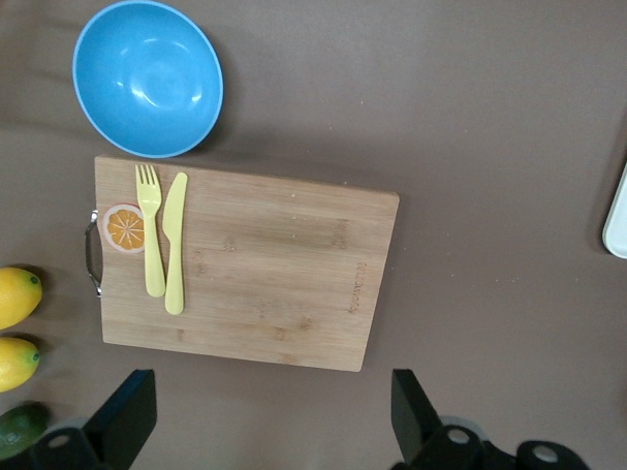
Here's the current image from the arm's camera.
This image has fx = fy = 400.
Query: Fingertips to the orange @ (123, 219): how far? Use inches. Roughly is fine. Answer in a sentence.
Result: Measured at the fingertips, my distance to the orange @ (123, 219) is 13in.
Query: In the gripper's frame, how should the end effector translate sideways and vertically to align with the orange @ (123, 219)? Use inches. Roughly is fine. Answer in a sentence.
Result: The sideways and vertical offset from the gripper's axis to the orange @ (123, 219) is 7in left and 2in up.
